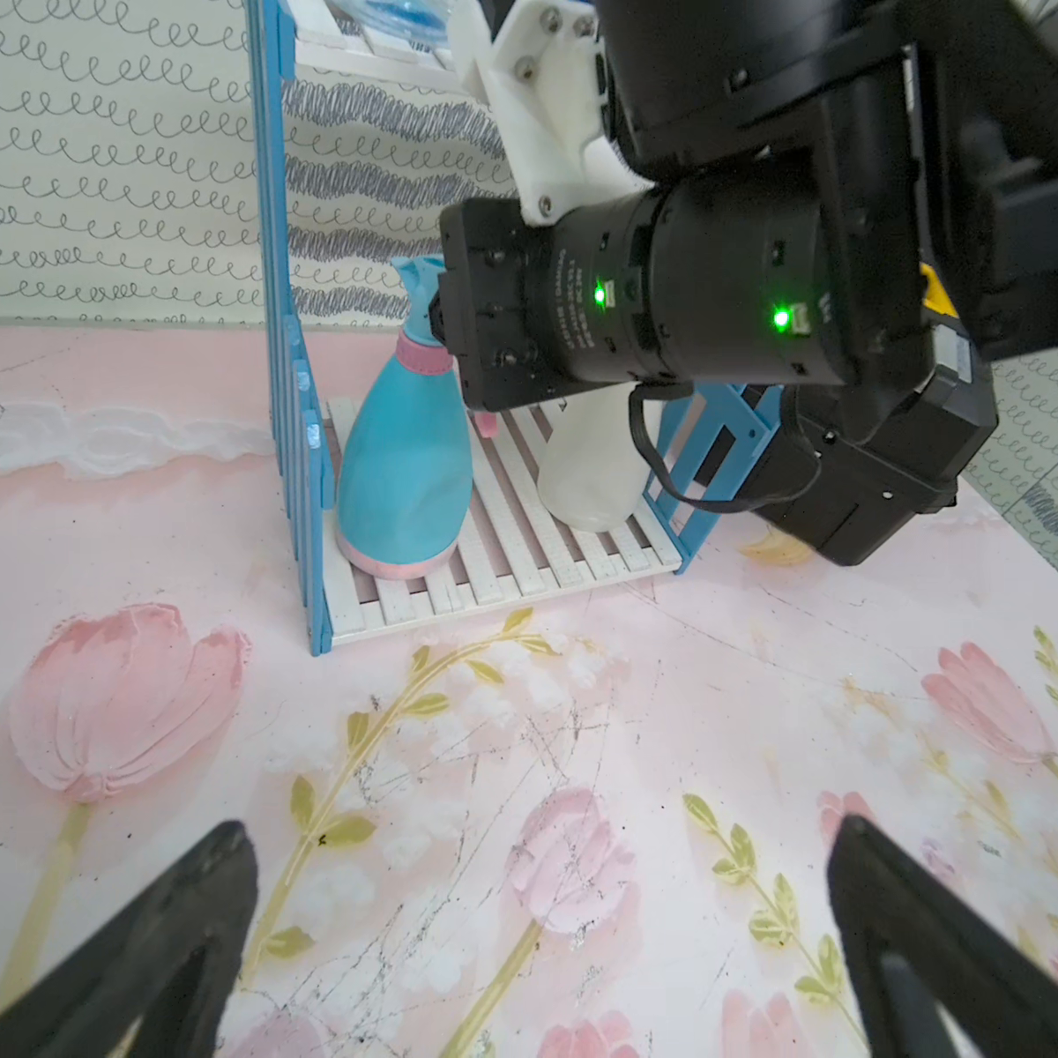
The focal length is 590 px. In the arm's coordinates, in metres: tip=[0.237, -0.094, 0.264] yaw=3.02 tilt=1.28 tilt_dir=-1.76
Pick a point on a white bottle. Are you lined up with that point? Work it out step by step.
White bottle: at (591, 482)
Where the gripper would land if lowered vertically: (418, 1055)
Offset right in the image ≈ 0.078 m
Offset up in the image ≈ 0.298 m
Image right, in the arm's axes = (cos(yaw), sin(yaw)) = (cos(3.02), sin(3.02)) = (-0.993, 0.121)
Image up, in the arm's axes = (-sin(yaw), cos(yaw)) = (-0.121, -0.993)
Move = offset right * image right + offset up * image up = 0.078 * (-0.993, 0.121) + 0.298 * (-0.121, -0.993) = (-0.114, -0.286) m
Goal = tip + move = (0.237, -0.094) + (-0.114, -0.286) = (0.123, -0.380) m
Length of the move = sqrt((-0.114)^2 + (-0.286)^2) = 0.308 m
Lined up (within 0.02 m)? 0.308 >= 0.02, so no
